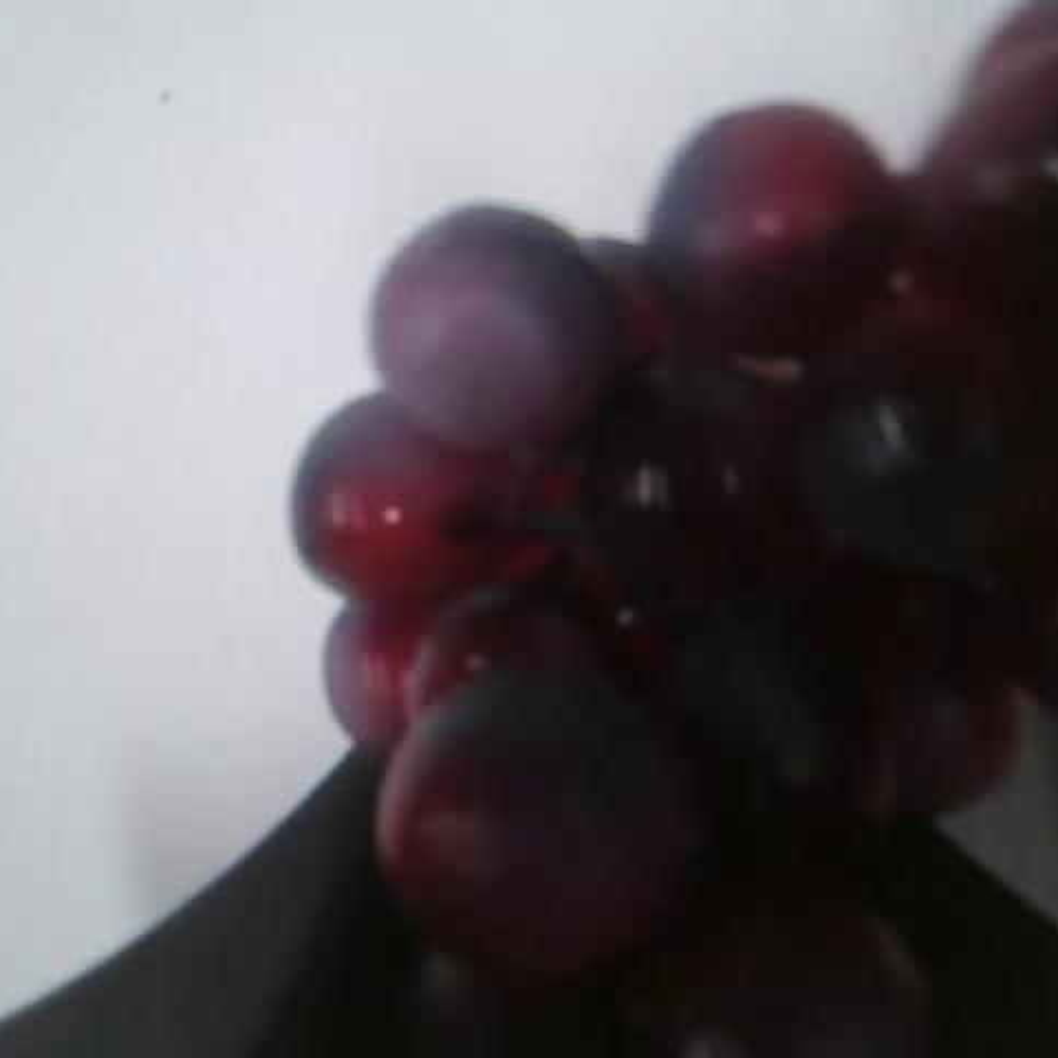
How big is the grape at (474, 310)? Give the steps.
True size ~ 2.0 cm
Endpoints: (408, 244), (582, 418)
Size in pixels = sqrt((582 - 408)**2 + (418 - 244)**2) = 246 px
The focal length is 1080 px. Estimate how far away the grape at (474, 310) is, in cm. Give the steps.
Distance from the camera = focal length * true size / size in pixels = 1080 * 2.0 / 246 = 8.8 cm
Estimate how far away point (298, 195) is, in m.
0.128
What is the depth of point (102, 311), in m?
0.132
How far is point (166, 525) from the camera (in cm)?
13.4
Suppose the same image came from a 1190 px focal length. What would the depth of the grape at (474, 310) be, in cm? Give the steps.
Distance from the camera = focal length * true size / size in pixels = 1190 * 2.0 / 246 = 9.7 cm
